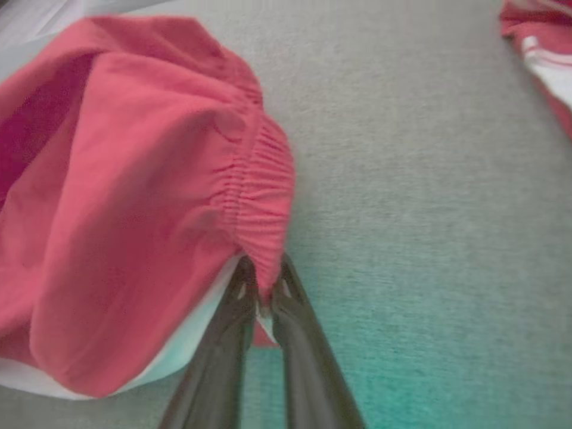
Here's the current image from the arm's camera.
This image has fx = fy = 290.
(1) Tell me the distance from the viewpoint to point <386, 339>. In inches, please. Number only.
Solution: 5
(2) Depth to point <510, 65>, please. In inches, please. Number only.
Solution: 7
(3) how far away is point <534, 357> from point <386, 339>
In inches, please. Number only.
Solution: 2
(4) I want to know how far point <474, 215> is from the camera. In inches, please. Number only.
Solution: 5
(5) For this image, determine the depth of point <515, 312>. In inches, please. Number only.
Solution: 4
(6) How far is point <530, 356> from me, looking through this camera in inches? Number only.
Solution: 4
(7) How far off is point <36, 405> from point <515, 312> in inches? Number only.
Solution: 9
